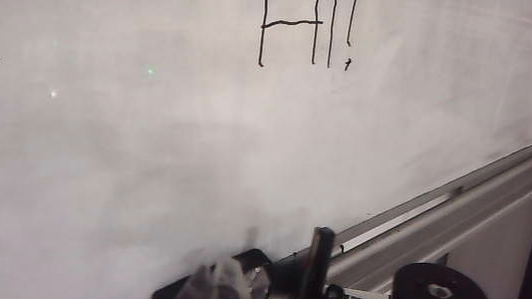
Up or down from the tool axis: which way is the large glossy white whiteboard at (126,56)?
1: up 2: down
2
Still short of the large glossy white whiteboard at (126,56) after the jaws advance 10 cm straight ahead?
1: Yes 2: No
1
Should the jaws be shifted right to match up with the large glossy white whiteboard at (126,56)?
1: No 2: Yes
1
